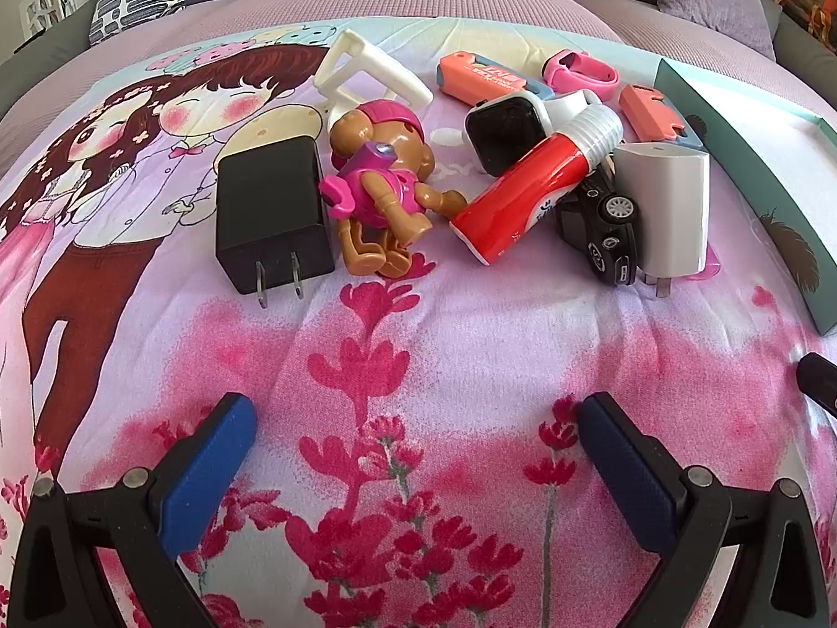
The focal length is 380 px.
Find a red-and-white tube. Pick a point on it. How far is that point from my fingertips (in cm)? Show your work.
Where the fingertips would meet: at (414, 387), depth ≈ 13.1 cm
Red-and-white tube: at (529, 189), depth ≈ 11.8 cm
Forward = object depth − fingertip depth = 11.8 − 13.1 = -1.3 cm
Right of the fingertips ≈ 3.7 cm
Down from the fingertips ≈ -6.7 cm
Total distance = √(forward² + right² + down²) = √((-1.3)² + 3.7² + (-6.7)²) = 7.8 cm
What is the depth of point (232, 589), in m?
0.070
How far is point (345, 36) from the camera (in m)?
0.152
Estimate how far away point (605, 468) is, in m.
0.083
